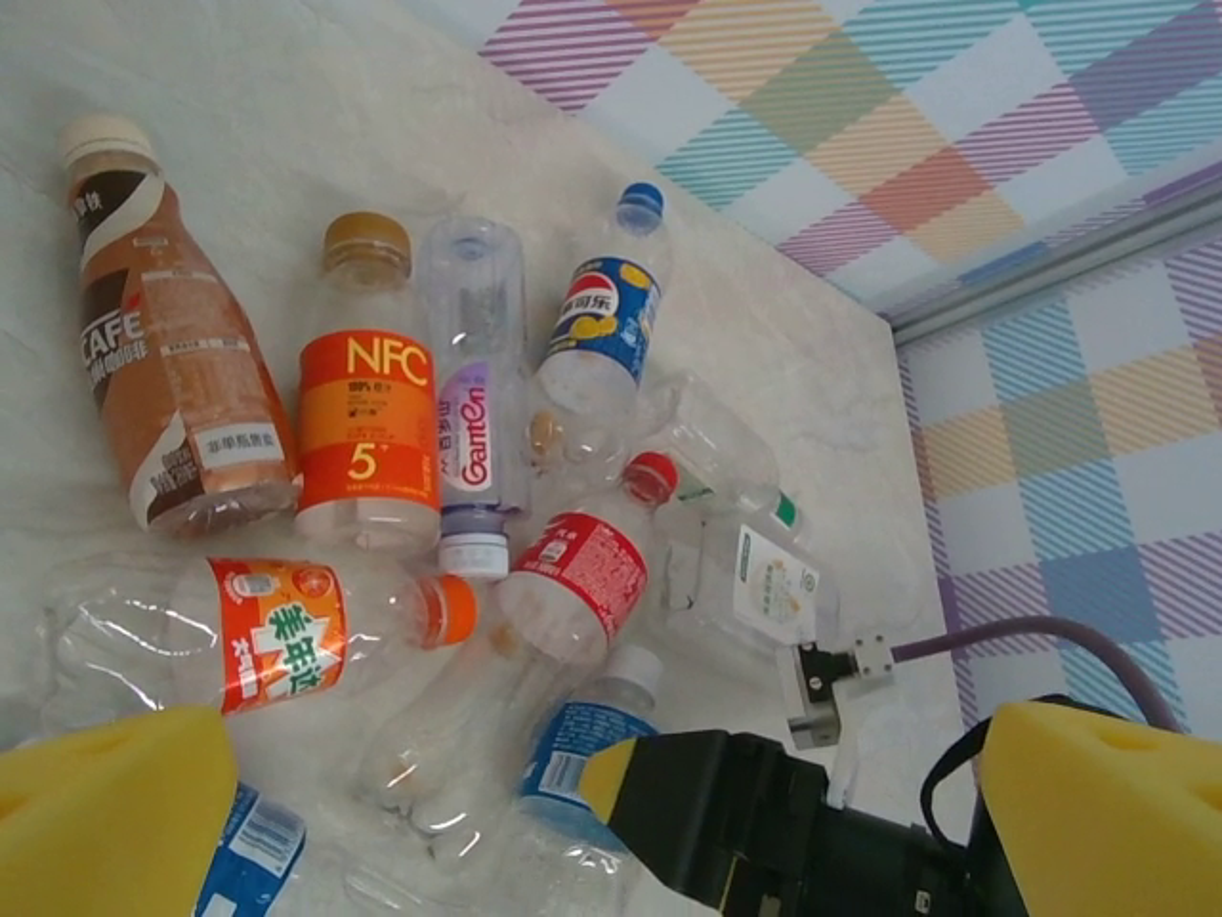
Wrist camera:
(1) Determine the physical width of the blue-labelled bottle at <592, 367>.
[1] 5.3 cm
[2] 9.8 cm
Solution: [1] 5.3 cm
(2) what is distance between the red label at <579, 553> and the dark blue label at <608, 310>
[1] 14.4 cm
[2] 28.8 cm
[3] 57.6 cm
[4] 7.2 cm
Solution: [1] 14.4 cm
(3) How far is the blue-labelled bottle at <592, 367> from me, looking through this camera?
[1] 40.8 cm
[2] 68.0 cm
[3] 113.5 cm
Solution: [1] 40.8 cm
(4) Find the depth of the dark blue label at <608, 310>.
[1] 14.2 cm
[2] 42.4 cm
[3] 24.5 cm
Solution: [2] 42.4 cm
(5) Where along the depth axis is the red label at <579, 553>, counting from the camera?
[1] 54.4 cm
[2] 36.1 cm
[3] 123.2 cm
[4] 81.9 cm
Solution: [2] 36.1 cm
